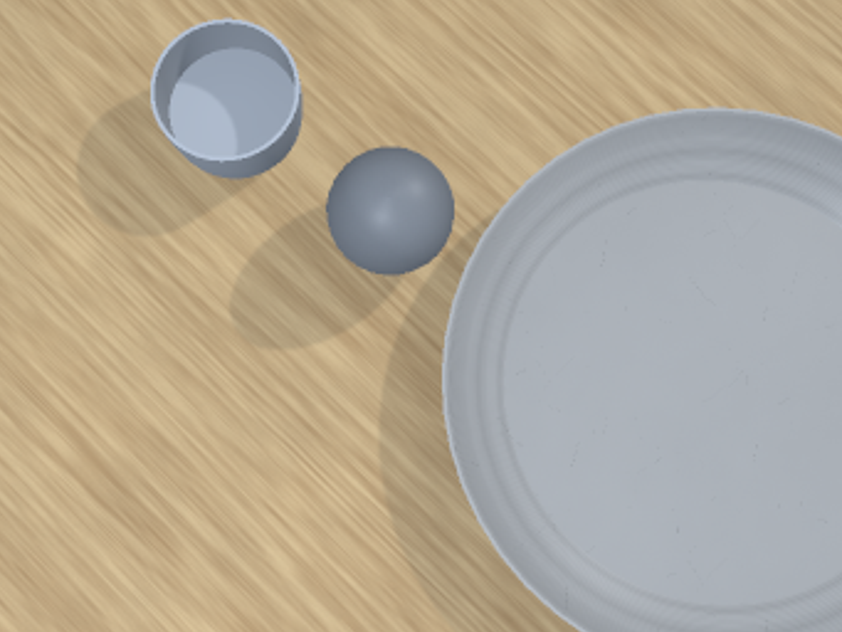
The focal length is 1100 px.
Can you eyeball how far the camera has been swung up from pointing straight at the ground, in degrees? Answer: 9
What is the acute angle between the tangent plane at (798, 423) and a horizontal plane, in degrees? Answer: 0
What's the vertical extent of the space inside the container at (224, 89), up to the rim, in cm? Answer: 2.0
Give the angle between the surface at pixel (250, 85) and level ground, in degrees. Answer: 0
